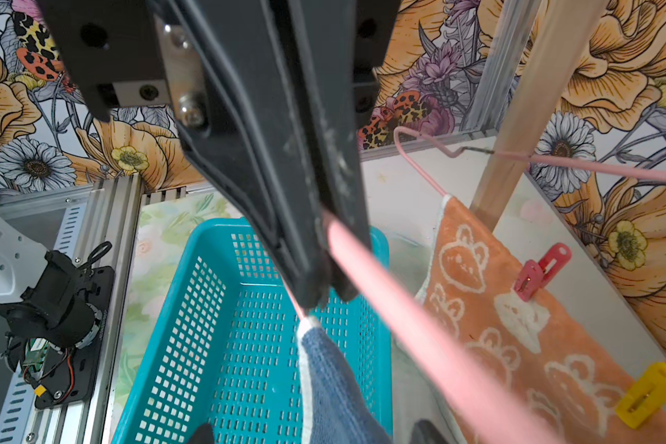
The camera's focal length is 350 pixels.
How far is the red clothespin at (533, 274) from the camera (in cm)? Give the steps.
Actual span: about 4.8 cm
Edge pixels: (516, 291), (566, 246)
Span in pixels = sqrt((566 - 516)^2 + (291 - 246)^2) = 67 px
Distance from the camera = focal length * actual span / span in pixels = 350 * 4.8 / 67 = 25.1 cm
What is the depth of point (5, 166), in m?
0.640
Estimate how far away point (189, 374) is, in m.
0.426
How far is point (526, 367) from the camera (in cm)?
29.4
